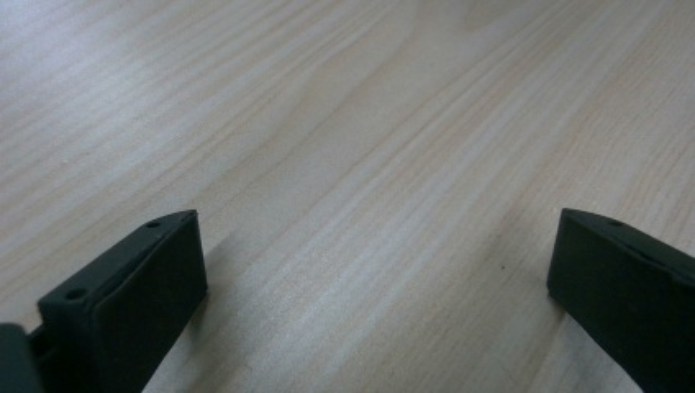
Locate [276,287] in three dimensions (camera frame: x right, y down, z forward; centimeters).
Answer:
(-2.0, 2.7, 10.4)

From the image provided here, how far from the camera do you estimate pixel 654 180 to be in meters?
0.123

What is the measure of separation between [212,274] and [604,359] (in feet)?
0.369

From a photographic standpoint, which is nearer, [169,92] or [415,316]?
[415,316]

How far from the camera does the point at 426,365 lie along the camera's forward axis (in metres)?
0.095

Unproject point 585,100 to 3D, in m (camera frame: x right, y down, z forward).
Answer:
(0.096, -0.038, 0.140)

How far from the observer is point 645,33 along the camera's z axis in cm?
16.0

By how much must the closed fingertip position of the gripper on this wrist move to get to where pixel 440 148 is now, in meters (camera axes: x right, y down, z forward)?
(0.023, -0.024, 0.015)

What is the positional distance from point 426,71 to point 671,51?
11.1cm

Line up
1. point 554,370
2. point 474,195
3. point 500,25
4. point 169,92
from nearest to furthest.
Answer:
point 554,370
point 474,195
point 169,92
point 500,25

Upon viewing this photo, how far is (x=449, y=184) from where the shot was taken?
0.121m

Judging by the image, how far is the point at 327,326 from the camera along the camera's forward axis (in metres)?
0.099

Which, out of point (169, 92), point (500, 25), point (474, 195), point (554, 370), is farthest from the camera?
point (500, 25)

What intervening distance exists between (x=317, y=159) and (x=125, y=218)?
0.065 metres

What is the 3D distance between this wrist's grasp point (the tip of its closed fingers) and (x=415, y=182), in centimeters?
1.9

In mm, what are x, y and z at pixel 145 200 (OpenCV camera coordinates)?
(-66, 2, 117)

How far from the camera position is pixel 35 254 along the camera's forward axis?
10.7cm

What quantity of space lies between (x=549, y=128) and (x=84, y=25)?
0.202 m

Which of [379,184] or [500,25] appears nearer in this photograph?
[379,184]

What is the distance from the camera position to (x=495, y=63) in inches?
5.87

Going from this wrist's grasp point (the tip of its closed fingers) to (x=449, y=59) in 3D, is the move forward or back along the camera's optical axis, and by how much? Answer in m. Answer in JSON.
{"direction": "forward", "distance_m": 0.037}

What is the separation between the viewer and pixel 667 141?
0.431ft

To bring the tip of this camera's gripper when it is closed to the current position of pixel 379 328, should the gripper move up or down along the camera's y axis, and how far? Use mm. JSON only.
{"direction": "down", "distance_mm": 30}

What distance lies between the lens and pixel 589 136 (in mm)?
131

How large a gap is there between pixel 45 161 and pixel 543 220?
171 mm

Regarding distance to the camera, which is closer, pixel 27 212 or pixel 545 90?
pixel 27 212
